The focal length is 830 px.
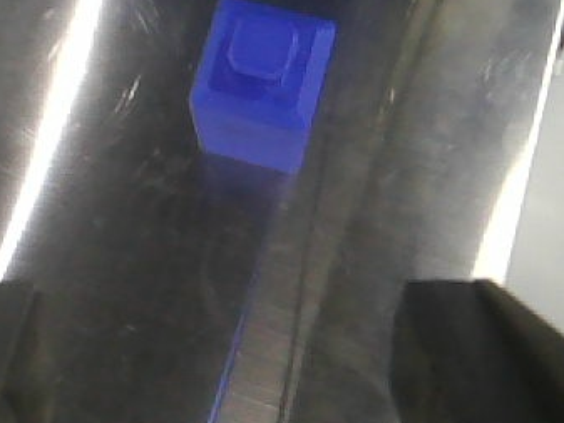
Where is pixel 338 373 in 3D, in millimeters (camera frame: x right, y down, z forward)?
(22, 64, 344)

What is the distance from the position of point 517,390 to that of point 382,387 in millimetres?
254

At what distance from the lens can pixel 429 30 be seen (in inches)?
14.89

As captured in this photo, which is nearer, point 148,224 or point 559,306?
point 148,224

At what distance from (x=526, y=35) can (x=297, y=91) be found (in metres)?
0.142

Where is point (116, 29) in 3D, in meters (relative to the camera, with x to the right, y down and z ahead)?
(-0.076, -0.083, 0.367)

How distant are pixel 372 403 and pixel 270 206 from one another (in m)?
0.088

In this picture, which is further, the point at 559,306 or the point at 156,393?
the point at 559,306

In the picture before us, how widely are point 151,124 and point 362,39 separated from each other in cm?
10.4

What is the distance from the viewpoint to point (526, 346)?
3.90 inches

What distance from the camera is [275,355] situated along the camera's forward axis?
344 millimetres

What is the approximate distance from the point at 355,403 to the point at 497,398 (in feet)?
0.831

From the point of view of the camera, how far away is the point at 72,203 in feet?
1.145

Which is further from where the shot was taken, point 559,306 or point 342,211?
point 559,306

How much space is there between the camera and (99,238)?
34.7 cm

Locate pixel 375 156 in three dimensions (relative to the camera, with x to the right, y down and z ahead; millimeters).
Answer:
(41, -24, 363)

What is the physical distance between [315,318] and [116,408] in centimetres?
8.7

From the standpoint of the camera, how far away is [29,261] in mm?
342

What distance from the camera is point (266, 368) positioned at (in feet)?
1.123

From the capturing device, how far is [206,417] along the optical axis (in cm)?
33.7

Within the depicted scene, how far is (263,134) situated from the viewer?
11.68 inches
